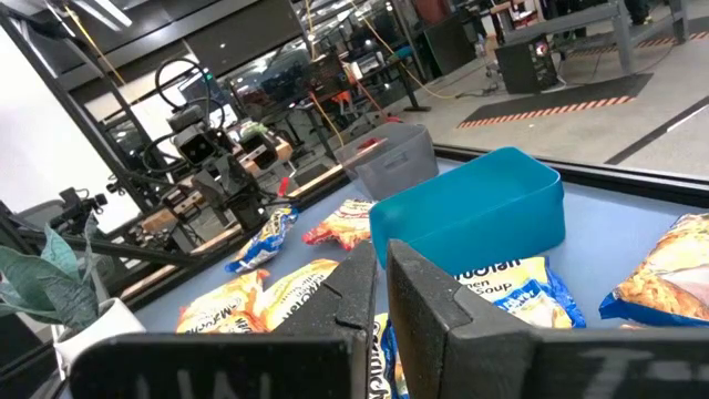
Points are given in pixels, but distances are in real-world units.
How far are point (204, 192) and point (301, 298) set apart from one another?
0.880 ft

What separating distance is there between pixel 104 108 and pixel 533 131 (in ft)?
12.45

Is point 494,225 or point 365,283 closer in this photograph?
point 365,283

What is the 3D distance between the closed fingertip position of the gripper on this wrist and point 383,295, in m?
0.30

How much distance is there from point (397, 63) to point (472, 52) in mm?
1504

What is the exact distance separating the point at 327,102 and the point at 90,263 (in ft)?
11.96

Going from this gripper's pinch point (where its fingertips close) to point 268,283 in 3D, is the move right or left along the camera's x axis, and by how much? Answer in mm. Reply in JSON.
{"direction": "left", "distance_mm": 136}

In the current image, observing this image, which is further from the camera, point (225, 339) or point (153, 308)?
point (153, 308)

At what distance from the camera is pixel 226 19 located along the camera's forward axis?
3.97 metres

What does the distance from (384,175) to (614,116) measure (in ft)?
7.33

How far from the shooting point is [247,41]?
4.07 m

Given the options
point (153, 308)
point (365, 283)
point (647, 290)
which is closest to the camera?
point (365, 283)

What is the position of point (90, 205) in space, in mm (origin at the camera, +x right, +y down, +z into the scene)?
(-1255, 35, 1722)

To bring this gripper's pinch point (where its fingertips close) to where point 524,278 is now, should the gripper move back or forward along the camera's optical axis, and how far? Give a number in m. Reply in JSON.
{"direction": "forward", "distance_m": 0.169}

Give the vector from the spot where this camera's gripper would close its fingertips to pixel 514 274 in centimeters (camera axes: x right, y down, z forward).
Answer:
(11.6, 4.1, 17.7)

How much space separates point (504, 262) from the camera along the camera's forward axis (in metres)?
0.33

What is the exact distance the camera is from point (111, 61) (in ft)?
11.93

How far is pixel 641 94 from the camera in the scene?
222.8 cm

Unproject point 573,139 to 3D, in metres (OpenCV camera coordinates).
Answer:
(1.303, -0.351, 2.147)

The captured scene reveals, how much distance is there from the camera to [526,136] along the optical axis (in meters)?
2.47

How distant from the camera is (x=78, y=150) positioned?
198.3 cm

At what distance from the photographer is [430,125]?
3686 mm

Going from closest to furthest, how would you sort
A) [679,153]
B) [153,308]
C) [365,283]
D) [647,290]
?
[365,283] < [647,290] < [153,308] < [679,153]

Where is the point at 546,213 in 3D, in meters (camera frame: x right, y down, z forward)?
(0.162, 0.013, 0.304)

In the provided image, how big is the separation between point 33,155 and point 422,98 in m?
4.11

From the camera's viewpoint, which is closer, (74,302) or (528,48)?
(74,302)

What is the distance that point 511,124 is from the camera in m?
2.78
